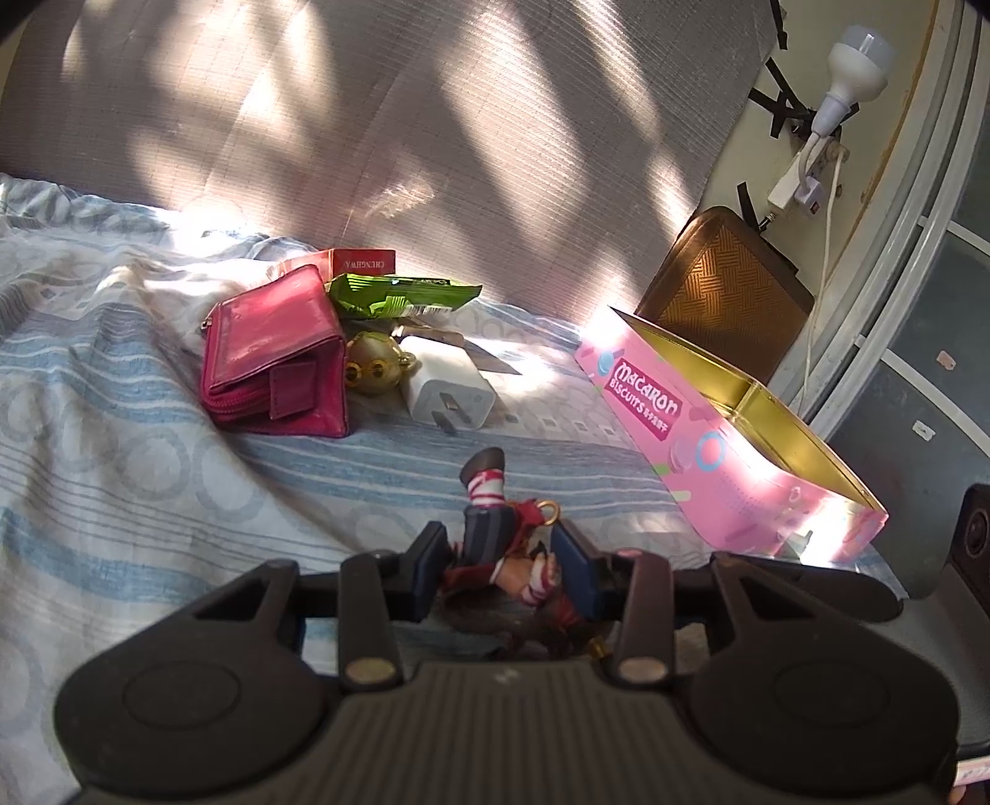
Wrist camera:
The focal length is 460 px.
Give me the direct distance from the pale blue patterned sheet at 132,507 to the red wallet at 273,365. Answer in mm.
It comes to 83mm.
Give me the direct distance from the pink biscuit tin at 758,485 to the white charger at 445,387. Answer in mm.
It comes to 210mm.
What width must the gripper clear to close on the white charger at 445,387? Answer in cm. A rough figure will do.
Close to 5cm.
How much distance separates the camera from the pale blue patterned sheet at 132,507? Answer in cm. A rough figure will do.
Somewhere near 12cm.
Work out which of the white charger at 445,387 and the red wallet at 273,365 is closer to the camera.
That would be the red wallet.
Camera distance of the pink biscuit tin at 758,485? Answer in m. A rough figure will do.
It's about 0.27m away.
